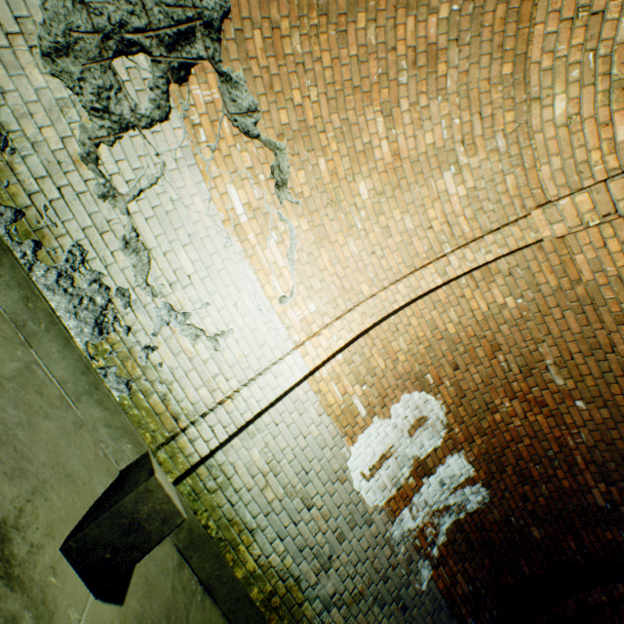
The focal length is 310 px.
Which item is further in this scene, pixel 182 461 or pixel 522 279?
pixel 522 279

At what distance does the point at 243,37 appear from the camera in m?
2.84

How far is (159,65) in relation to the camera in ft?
8.36

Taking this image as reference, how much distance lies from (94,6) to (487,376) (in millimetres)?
5227

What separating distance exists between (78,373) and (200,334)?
38.2 inches

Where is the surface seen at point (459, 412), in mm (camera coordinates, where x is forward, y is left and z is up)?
(4188, -1983, -1354)

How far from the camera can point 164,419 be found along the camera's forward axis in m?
2.74

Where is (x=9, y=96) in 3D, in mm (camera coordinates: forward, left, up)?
(2055, 1994, 1422)

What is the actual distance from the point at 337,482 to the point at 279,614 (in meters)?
1.25

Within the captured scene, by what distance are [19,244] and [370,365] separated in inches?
137

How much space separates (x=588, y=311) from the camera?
3457 millimetres

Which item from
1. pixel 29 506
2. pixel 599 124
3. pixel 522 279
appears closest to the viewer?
pixel 29 506

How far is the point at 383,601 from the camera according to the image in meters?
3.51

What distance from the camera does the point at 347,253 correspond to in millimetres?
3828

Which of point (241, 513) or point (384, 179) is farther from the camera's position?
point (384, 179)

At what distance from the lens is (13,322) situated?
2156 millimetres

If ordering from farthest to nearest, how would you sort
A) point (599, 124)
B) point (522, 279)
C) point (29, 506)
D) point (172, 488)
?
point (522, 279) > point (599, 124) > point (172, 488) > point (29, 506)

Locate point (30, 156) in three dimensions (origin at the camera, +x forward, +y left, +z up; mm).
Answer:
(2191, 1976, 1092)

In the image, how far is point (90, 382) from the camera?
7.87 ft

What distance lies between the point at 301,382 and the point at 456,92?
345cm

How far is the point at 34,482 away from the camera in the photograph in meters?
1.74

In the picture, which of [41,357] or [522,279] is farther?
[522,279]

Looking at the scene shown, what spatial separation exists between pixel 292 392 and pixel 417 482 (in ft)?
6.94
